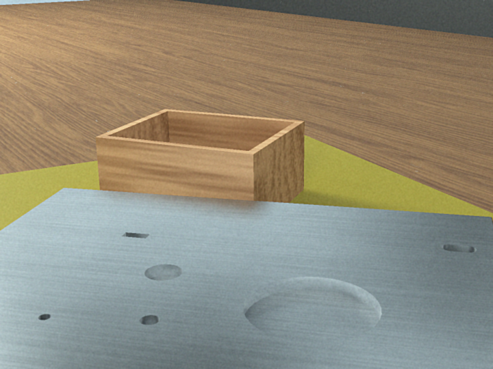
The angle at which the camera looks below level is 18°.
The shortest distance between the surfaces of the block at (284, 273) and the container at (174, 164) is 23 millimetres.
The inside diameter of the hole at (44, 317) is 4 millimetres.
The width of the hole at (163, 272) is 14 millimetres.
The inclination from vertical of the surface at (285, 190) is 0°.
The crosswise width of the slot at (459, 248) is 7 millimetres.
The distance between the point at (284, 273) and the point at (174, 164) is 131 millimetres.
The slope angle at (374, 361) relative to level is 0°.
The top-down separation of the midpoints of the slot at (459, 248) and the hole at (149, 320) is 125 millimetres.
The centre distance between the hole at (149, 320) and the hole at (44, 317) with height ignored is 34 millimetres.
